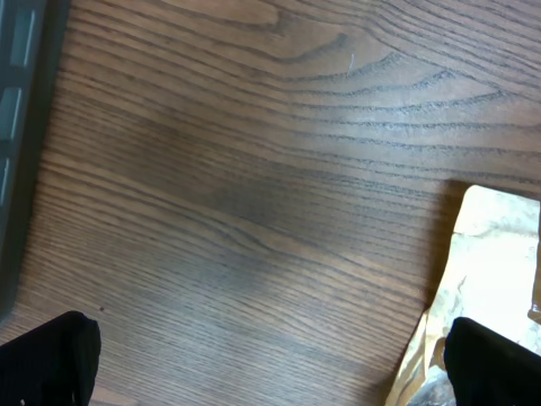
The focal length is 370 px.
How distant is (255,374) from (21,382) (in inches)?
8.39

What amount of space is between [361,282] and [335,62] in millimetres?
138

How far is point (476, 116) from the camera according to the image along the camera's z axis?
214 mm

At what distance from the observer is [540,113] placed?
211mm

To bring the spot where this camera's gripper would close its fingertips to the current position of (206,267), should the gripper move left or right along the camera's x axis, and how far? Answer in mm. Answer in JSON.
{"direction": "left", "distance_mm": 41}

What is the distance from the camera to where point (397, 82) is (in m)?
0.212

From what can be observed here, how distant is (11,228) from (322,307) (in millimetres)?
201

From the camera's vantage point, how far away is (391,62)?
0.689ft

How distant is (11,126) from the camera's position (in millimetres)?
181

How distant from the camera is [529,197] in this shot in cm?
22.2

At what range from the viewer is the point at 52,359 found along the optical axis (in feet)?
0.260

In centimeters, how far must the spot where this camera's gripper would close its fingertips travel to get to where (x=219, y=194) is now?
14.6

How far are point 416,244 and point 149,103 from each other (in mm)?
188

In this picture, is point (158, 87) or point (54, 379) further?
point (158, 87)

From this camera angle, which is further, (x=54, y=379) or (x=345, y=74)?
(x=345, y=74)

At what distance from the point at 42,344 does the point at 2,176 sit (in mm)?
150

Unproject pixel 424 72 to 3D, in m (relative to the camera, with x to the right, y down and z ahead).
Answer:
(0.089, -0.075, 0.210)

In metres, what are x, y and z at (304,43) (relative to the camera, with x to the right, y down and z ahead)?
(0.020, -0.092, 0.210)

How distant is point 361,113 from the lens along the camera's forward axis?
21.7cm

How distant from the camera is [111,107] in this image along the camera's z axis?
0.734 feet

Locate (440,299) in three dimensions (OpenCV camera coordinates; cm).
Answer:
(10.9, 6.2, 23.3)

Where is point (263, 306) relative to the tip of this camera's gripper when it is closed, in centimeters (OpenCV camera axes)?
(-0.3, 3.6, 15.3)

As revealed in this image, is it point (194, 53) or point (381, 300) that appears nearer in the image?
point (194, 53)

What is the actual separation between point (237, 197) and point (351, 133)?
0.263 feet

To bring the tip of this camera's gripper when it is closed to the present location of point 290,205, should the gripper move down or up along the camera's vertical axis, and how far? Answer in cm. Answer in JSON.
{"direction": "up", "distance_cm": 3.2}
